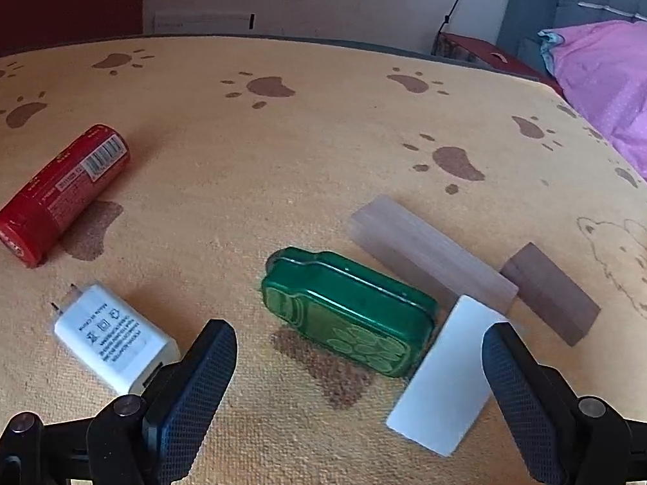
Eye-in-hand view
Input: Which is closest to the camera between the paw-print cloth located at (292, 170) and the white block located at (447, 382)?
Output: The white block
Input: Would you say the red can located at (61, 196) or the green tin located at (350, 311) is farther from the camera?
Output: The red can
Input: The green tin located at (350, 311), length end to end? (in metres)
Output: ~0.066 metres
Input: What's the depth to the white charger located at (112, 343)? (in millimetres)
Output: ~118 millimetres
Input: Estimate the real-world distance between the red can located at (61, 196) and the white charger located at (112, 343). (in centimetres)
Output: ~9.1 centimetres
